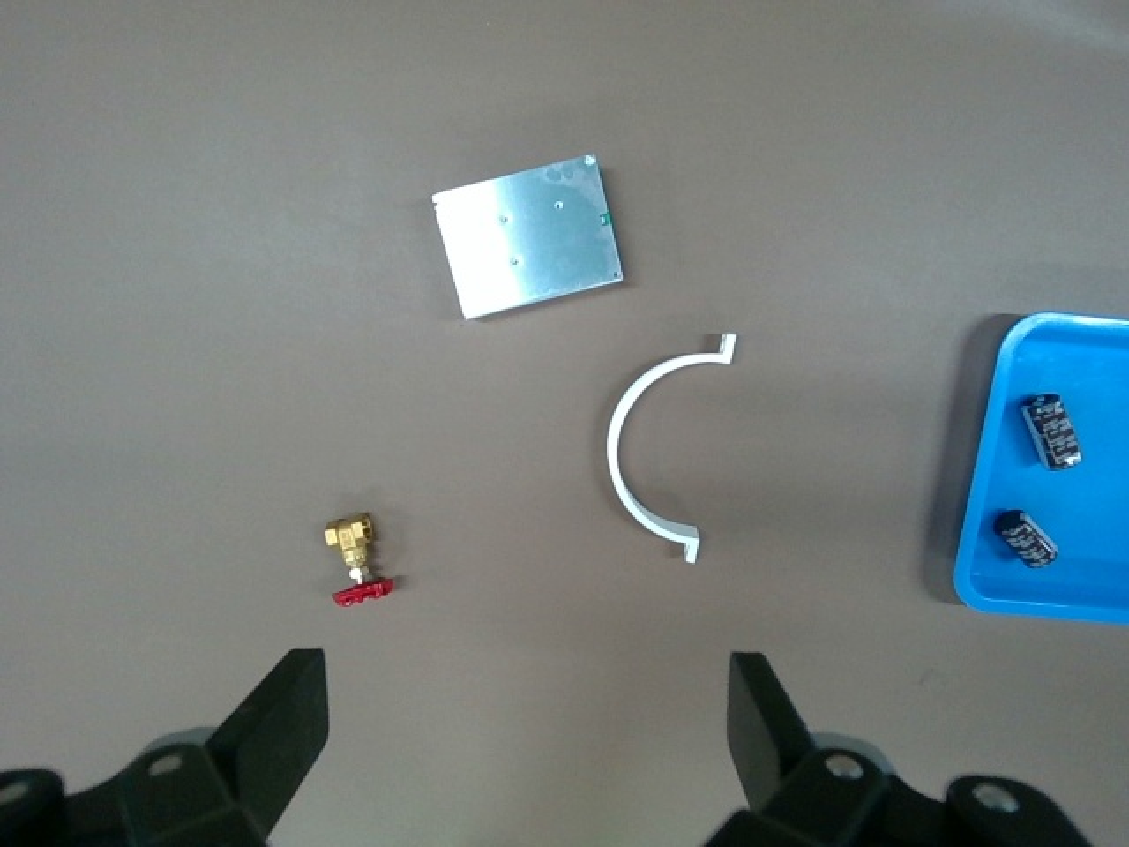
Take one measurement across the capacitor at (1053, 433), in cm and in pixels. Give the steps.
True size ≈ 6.7 cm
Edge pixels: (1038, 395), (1067, 467)
Size in the image = √((1067 - 1038)² + (467 - 395)²) = 78 px
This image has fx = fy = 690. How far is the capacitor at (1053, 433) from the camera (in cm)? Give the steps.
Distance from the camera = focal length · true size / size in the image = 690 · 6.7 / 78 = 59.3 cm
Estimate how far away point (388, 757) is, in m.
0.651
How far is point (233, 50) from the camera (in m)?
0.543
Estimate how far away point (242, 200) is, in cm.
56.3
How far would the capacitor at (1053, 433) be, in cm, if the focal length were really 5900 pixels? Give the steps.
Distance from the camera = focal length · true size / size in the image = 5900 · 6.7 / 78 = 506.8 cm
